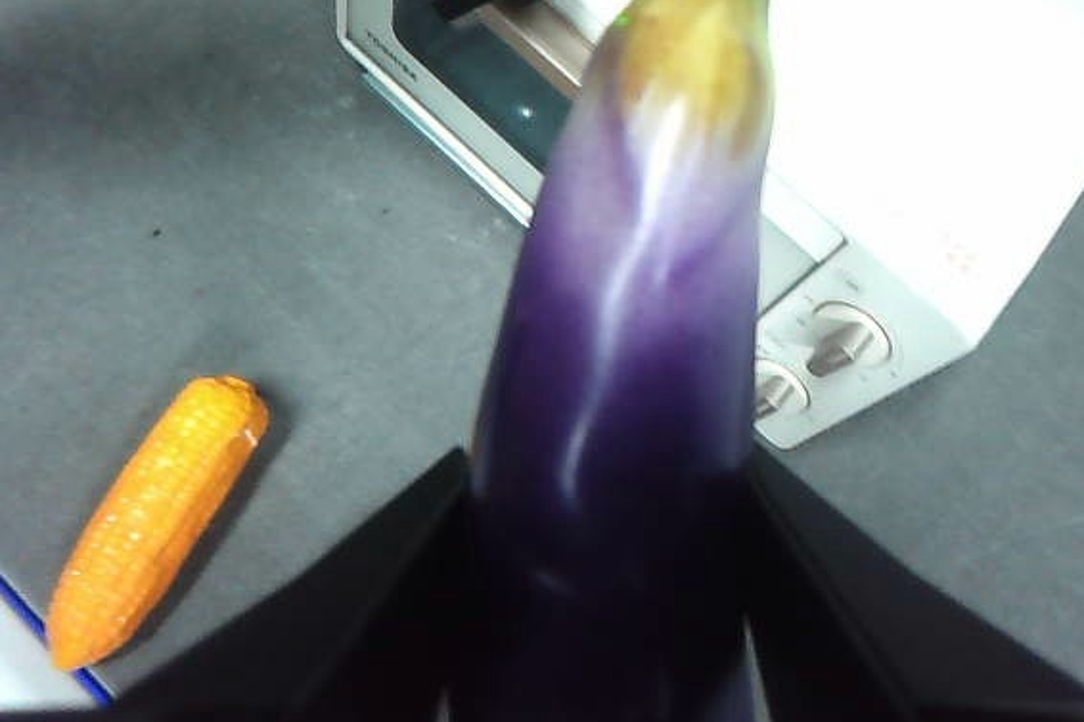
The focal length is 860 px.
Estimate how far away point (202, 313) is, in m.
0.464
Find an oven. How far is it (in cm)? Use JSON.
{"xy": [966, 117], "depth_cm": 38.7}
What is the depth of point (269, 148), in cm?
51.8
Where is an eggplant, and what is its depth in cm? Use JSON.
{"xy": [631, 307], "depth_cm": 8.8}
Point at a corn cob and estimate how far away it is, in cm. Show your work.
Position in the image: (161, 518)
Edges: (106, 494), (192, 549)
Span in pixels = √((192 - 106)² + (549 - 494)²) = 102 px
True span ≈ 4.5 cm
Depth = focal length · true span / span in pixels = 860 · 4.5 / 102 = 37.9 cm
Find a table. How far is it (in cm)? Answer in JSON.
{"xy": [161, 152], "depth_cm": 49.9}
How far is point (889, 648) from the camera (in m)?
0.071
